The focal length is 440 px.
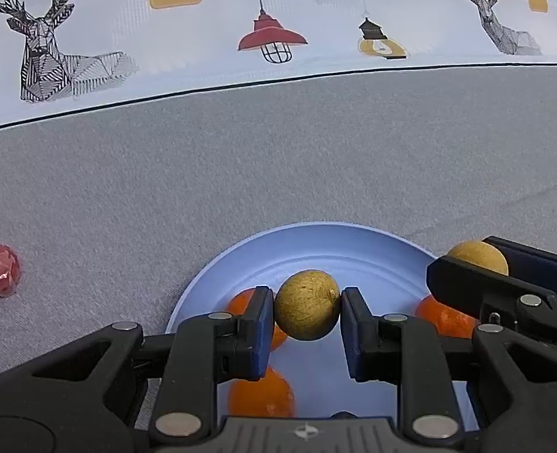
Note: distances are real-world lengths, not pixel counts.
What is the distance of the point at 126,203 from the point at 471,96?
0.390 meters

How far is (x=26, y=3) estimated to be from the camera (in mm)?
374

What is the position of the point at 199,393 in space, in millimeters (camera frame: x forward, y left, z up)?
(73, 14, -30)

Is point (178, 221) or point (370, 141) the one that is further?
point (370, 141)

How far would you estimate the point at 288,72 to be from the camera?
43.6cm

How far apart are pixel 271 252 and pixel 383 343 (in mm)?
175

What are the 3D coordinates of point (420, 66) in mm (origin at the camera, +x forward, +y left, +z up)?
(482, -170, 192)

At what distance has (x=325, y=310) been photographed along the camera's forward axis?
14.3cm

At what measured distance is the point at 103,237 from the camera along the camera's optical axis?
288 millimetres

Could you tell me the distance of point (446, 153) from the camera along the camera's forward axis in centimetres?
38.3

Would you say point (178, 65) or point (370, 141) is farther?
point (178, 65)

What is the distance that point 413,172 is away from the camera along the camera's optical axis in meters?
0.362

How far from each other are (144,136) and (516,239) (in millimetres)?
326

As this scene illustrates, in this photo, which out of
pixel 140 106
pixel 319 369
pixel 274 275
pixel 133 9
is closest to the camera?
pixel 319 369

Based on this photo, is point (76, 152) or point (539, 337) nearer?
point (539, 337)

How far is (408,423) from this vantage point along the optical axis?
0.060 m

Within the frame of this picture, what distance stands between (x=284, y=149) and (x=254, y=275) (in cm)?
13.3

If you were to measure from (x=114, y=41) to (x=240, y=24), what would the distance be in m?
0.141

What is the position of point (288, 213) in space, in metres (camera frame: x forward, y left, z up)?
(0.321, -0.007, 0.009)

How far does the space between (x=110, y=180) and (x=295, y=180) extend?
0.145 m

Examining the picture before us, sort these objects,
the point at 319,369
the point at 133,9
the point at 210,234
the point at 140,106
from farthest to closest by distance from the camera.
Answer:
the point at 133,9 > the point at 140,106 > the point at 210,234 > the point at 319,369

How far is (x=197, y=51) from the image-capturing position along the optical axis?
429mm

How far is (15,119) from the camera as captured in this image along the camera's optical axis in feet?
1.139
